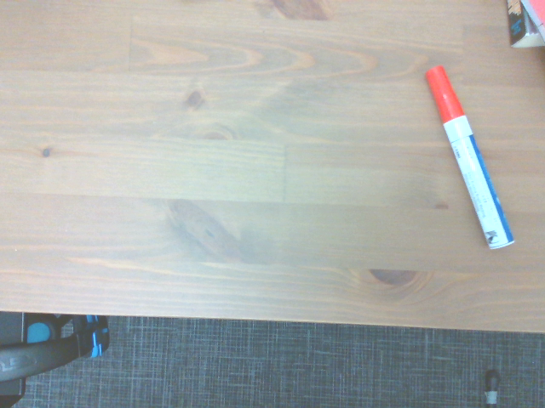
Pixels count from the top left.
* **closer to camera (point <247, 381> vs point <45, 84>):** point <45, 84>
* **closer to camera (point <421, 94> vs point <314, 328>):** point <421, 94>
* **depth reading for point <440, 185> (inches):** 15.0
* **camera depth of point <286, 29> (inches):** 15.4
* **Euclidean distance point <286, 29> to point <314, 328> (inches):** 30.9
